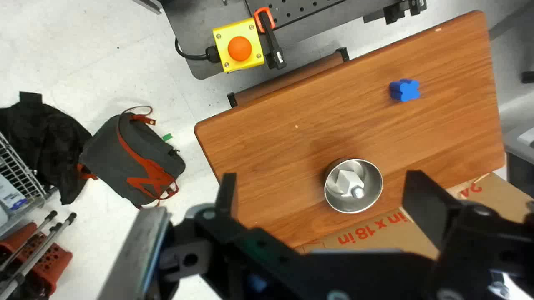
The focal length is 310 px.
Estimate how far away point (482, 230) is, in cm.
10.1
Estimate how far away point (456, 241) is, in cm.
9.2
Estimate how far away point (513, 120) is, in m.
1.478
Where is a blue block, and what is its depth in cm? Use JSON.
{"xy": [403, 88], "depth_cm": 57.2}
